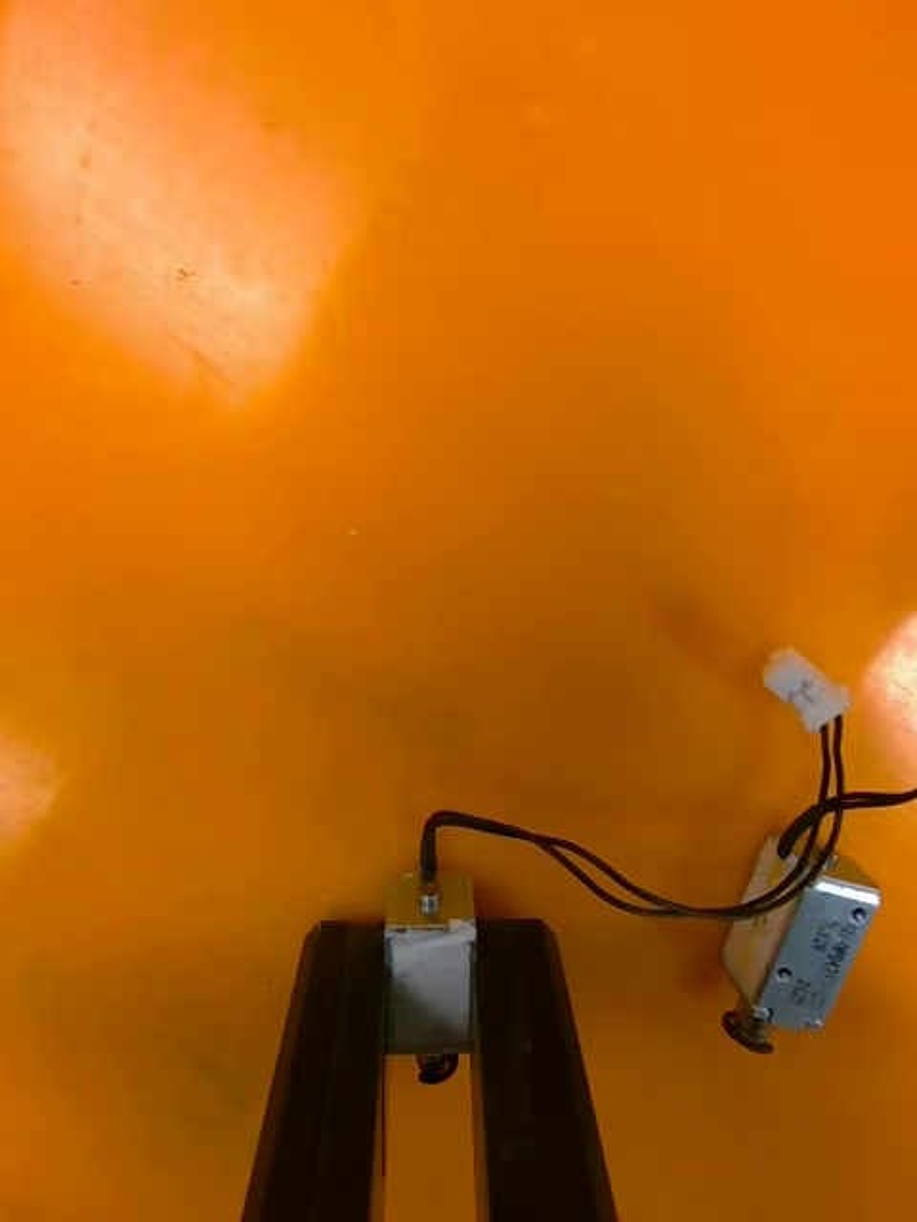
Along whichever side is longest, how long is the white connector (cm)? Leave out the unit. 1.0
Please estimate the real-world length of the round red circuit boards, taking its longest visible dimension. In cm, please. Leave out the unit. Not in this picture.
